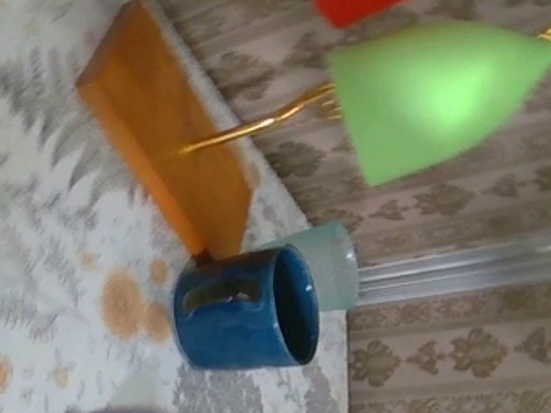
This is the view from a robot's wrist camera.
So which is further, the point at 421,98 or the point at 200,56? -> the point at 200,56
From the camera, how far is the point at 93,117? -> roughly 42.4 centimeters
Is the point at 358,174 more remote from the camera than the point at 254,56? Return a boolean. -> true
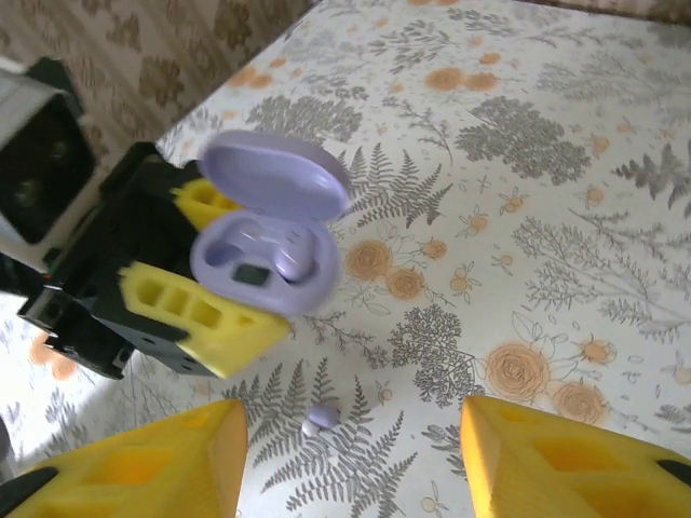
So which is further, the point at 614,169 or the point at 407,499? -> the point at 614,169
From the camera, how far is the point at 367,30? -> roughly 55.6 centimeters
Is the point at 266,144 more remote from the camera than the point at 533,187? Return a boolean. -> false
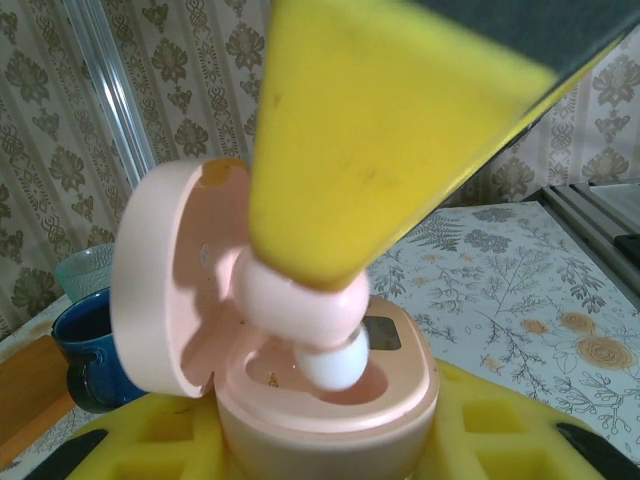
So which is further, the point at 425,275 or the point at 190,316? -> the point at 425,275
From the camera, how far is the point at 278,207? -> roughly 5.1 centimeters
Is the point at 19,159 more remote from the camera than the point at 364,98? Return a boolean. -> true
